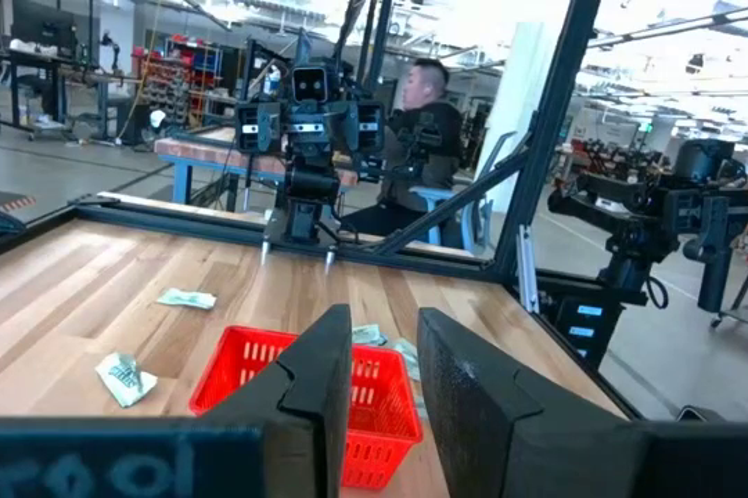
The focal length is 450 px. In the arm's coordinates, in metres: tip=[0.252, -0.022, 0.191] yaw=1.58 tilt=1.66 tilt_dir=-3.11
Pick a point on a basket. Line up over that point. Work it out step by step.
Basket: pixel (378, 458)
Going straight down, the gripper lands: below the picture
Offset right in the picture ≈ 0.036 m
Offset up in the picture ≈ 0.156 m
Picture right, in the arm's axes = (cos(yaw), sin(yaw)) = (cos(1.58), sin(1.58)) = (-0.009, 1.000)
Picture up, in the arm's axes = (-sin(yaw), cos(yaw)) = (-1.000, -0.009)
Move = offset right * picture right + offset up * picture up = 0.036 * (-0.009, 1.000) + 0.156 * (-1.000, -0.009) = (-0.156, 0.035) m
Goal = tip + move = (0.252, -0.022) + (-0.156, 0.035) = (0.096, 0.013) m
Length of the move = sqrt((-0.156)^2 + 0.035^2) = 0.160 m
Lined up before the move (within 0.02 m)? 0.160 >= 0.02, so no
